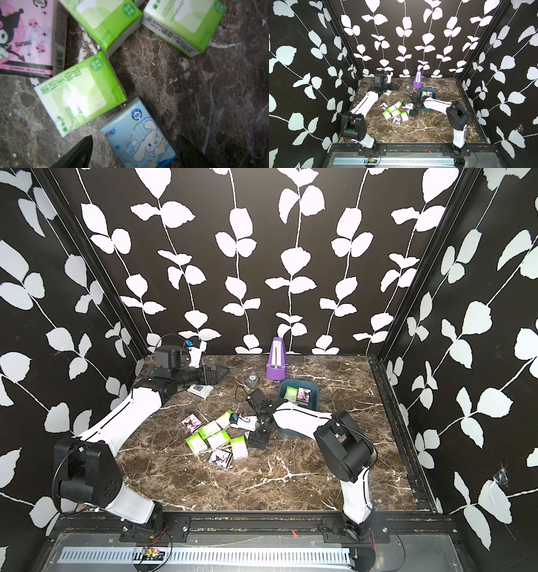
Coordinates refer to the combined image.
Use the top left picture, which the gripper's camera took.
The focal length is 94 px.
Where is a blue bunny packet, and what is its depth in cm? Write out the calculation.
Location: (139, 130)
Edges: (117, 154), (158, 126)
Span in the image = sqrt((158 - 117)^2 + (154 - 126)^2) = 50 px
Actual span: about 5.1 cm
Distance = focal length * actual span / span in the image = 94 * 5.1 / 50 = 9.6 cm
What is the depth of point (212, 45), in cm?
12.5
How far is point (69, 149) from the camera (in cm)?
12.0
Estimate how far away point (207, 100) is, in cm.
12.8
